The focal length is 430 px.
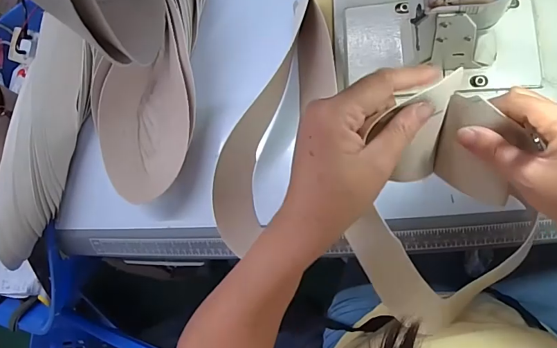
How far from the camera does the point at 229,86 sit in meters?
0.497

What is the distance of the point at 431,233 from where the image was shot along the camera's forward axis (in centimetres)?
39.2

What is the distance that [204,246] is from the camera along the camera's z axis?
1.586ft

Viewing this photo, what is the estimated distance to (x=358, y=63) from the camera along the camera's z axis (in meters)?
0.415

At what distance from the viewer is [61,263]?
56.9cm

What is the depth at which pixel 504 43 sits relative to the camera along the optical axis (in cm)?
36.0

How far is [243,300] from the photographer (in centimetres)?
30.7

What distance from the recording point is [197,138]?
1.618 ft
